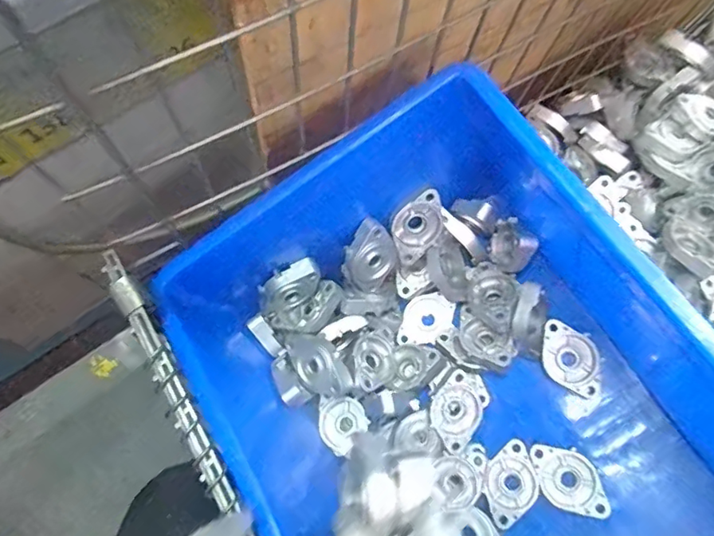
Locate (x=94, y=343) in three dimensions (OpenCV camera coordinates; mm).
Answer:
(-443, 127, 916)

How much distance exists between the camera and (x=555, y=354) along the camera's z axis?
2.179 feet

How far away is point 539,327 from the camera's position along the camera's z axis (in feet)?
2.251

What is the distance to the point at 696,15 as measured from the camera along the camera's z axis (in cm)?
80.4

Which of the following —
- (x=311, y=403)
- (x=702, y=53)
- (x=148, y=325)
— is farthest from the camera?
(x=702, y=53)

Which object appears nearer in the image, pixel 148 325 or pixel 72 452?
pixel 148 325

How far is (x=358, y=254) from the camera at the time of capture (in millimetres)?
640

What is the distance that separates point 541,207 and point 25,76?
53.8cm

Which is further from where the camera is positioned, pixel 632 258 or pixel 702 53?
pixel 702 53

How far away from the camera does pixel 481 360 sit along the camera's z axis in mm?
668

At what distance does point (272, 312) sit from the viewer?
0.690m

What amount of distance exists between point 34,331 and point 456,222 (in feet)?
1.845

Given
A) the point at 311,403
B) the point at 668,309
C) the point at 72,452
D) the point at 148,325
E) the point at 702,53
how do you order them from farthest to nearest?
the point at 72,452, the point at 702,53, the point at 311,403, the point at 668,309, the point at 148,325

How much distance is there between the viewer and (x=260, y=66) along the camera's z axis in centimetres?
45.1

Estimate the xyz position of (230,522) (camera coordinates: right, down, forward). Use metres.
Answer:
(-0.091, 0.184, 0.392)

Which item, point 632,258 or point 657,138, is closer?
point 632,258

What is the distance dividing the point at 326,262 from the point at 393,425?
0.219 metres

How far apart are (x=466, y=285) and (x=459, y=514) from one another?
0.909 feet

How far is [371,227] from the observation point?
0.633m

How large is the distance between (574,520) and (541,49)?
556mm

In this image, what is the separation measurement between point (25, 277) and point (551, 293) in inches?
24.73

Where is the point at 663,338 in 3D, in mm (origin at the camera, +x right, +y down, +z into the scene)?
(351, 81, 622)

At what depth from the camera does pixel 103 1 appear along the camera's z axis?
40.4 centimetres
